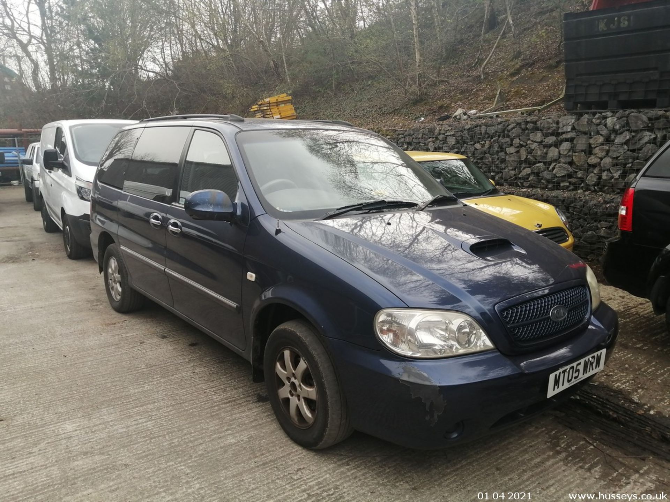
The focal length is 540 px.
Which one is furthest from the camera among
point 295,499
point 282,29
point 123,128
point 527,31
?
point 282,29

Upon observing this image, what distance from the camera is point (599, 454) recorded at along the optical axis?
9.73 feet

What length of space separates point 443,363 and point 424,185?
188cm

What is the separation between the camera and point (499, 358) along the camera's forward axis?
99.7 inches

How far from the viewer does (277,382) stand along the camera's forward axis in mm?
3135

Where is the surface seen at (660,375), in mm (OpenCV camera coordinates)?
(2314, 889, 3867)

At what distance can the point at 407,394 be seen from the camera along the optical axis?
95.2 inches

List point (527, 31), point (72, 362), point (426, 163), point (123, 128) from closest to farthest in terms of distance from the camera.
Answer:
1. point (72, 362)
2. point (123, 128)
3. point (426, 163)
4. point (527, 31)

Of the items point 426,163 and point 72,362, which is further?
point 426,163

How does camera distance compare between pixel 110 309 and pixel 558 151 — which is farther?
pixel 558 151

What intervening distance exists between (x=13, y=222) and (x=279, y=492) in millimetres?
12130

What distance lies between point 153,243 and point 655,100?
7.48 meters

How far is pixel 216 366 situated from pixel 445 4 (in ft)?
59.5

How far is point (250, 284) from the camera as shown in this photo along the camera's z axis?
10.6ft

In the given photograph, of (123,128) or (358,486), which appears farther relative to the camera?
(123,128)

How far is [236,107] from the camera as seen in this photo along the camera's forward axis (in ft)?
79.9

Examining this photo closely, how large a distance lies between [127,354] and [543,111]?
9894 mm

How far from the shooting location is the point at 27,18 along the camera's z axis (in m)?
29.9

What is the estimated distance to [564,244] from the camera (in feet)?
19.8

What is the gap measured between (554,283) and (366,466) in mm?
1381

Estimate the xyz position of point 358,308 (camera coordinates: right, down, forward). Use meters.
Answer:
(0.11, 0.27, 2.57)

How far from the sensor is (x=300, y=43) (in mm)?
22281

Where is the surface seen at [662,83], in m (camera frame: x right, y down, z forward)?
(4.67, -2.39, 7.77)
